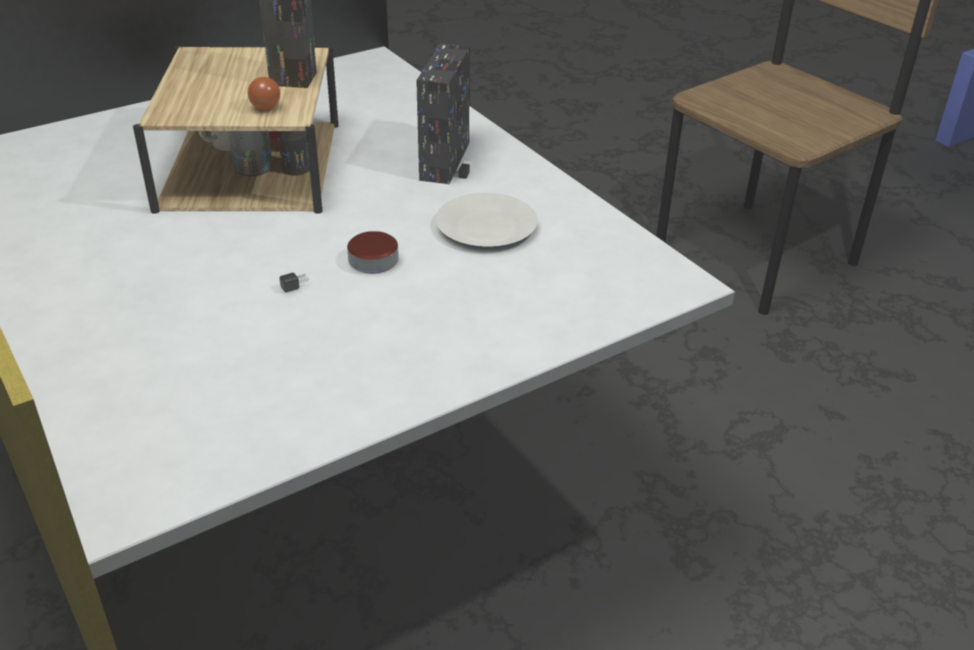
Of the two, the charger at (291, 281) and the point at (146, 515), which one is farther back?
The charger at (291, 281).
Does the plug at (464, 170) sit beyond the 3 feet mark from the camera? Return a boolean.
True
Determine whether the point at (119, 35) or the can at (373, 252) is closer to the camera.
The can at (373, 252).
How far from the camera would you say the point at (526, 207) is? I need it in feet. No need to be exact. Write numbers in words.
Six feet.
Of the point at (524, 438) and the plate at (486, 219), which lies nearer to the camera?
The plate at (486, 219).
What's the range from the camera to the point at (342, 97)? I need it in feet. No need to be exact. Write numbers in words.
Seven feet.
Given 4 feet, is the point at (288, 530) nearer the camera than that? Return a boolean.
False
